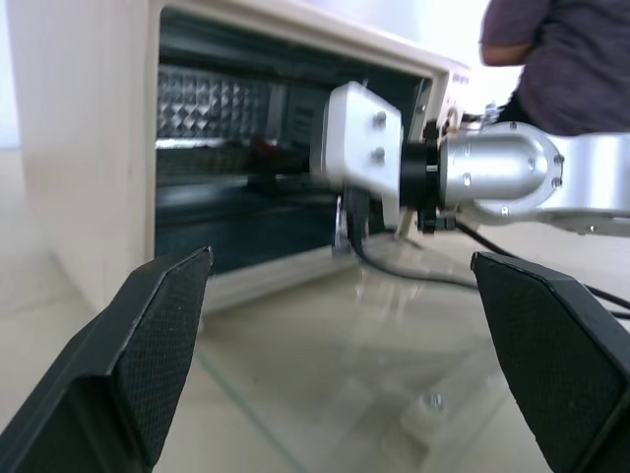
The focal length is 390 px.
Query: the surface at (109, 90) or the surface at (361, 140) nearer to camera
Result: the surface at (109, 90)
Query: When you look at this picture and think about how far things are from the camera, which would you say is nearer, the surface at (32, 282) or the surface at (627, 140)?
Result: the surface at (627, 140)
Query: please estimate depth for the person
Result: 0.930 m
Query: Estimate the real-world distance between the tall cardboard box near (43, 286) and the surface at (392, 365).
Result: I can't tell, because I don't see any tall cardboard box.
